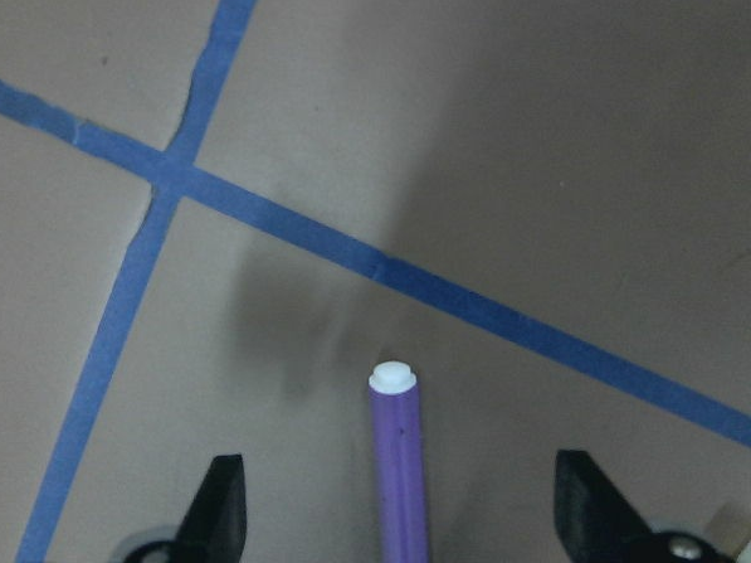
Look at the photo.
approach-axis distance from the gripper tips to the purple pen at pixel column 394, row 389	2.2 cm
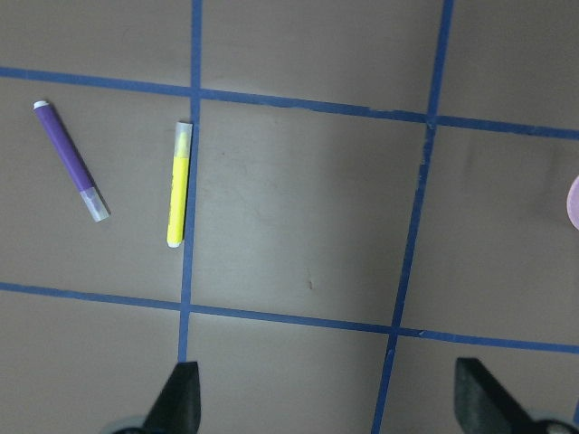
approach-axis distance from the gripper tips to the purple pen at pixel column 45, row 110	27.3 cm
